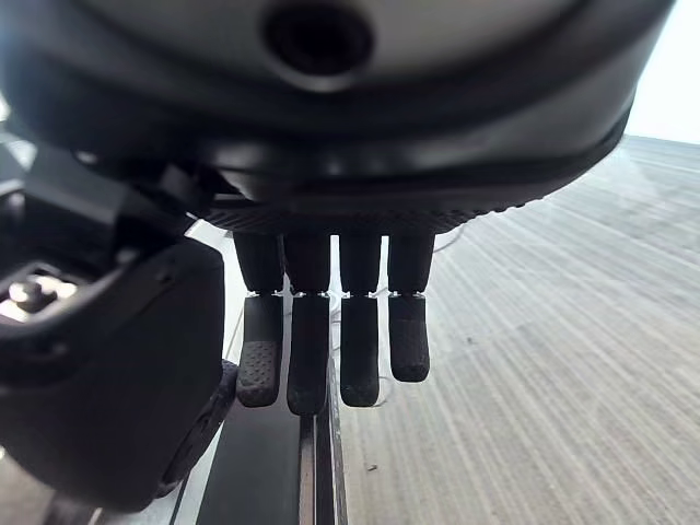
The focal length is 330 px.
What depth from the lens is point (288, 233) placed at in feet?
0.300

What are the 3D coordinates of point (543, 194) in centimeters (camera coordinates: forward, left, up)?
(6.8, -4.0, 1.7)

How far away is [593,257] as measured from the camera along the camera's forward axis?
777mm

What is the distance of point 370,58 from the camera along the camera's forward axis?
44 mm

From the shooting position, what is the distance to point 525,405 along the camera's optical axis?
608 millimetres

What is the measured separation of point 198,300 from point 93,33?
0.145 ft

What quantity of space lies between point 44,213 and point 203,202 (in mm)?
23

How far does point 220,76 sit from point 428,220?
5.2 cm

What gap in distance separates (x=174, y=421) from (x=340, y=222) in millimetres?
57

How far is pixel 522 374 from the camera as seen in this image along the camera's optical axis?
0.652 meters

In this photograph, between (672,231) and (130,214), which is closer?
(130,214)

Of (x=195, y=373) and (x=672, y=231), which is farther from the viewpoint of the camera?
(x=672, y=231)

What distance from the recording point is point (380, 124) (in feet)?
0.165

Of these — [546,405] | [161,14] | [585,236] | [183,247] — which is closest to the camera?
[161,14]

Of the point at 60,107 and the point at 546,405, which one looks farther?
the point at 546,405

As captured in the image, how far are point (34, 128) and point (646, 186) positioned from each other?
1.173 meters

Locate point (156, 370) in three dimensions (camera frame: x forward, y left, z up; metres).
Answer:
(0.060, 0.035, -0.017)

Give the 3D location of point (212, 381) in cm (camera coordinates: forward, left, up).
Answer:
(8.3, 3.4, -2.6)

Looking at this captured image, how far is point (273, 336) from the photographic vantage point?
119 millimetres

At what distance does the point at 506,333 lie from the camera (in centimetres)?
74.0

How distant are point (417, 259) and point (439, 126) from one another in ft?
0.275

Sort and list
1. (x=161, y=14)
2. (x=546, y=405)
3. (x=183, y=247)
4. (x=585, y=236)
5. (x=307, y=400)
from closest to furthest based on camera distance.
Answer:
(x=161, y=14), (x=183, y=247), (x=307, y=400), (x=546, y=405), (x=585, y=236)

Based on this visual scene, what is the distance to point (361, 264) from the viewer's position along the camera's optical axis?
13.0 centimetres
